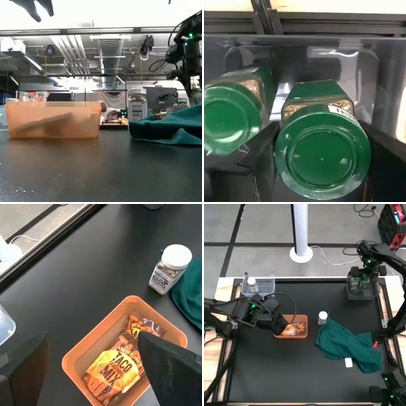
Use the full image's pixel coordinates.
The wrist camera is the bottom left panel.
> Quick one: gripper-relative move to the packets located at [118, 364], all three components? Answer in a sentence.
In the tool frame, the packets located at [118, 364] is offset from the fingertips by 61 mm to the right, 152 mm down and 174 mm forward.
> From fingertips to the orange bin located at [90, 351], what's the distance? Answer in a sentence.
From the end effector fingertips to the orange bin located at [90, 351] it is 261 mm.
